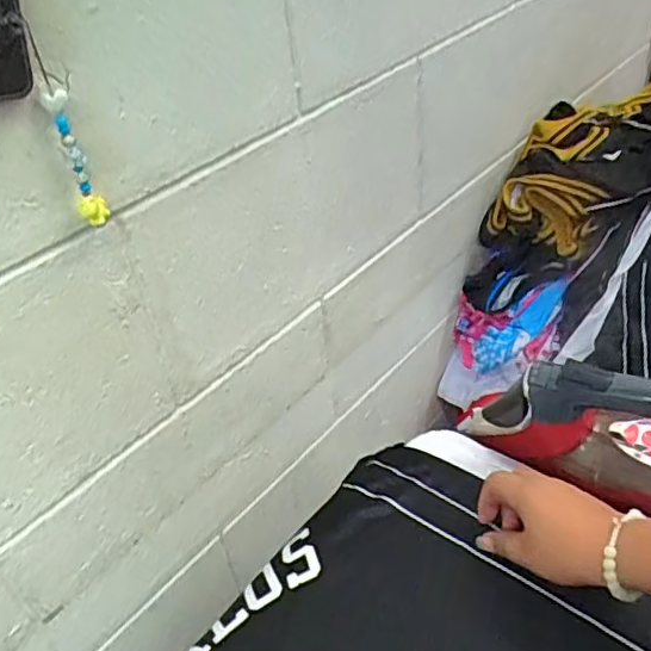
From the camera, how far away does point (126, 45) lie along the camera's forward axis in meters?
0.465

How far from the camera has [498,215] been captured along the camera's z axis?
974 mm

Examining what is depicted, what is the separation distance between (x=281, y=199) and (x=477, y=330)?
0.498 meters

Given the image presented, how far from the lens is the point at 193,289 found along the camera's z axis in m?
0.594

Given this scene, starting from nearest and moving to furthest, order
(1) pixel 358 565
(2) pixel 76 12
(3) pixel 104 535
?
1. (2) pixel 76 12
2. (1) pixel 358 565
3. (3) pixel 104 535

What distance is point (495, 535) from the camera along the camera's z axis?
0.528 m

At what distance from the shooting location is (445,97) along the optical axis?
40.68 inches

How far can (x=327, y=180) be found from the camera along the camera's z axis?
0.683 m

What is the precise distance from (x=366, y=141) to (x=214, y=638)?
1.619 feet

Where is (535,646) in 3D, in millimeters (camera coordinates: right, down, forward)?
(154, 236, 486)

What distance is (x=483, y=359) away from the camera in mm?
1011

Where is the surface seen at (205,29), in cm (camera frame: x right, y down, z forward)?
(-9.1, -22.5, 50.5)

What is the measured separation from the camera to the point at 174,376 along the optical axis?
611 mm

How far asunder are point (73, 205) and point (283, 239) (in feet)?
0.780

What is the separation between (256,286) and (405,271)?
302 millimetres

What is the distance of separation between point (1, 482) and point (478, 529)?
1.243 ft

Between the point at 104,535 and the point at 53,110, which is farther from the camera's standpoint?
the point at 104,535

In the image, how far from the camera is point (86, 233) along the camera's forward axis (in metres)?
0.487

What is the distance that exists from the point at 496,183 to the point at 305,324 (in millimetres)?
424

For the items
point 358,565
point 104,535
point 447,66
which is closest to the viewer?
point 358,565

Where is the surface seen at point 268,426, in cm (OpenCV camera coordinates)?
(-6.4, 11.5, 75.7)

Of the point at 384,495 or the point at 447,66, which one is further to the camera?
the point at 447,66

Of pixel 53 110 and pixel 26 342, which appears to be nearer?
pixel 53 110
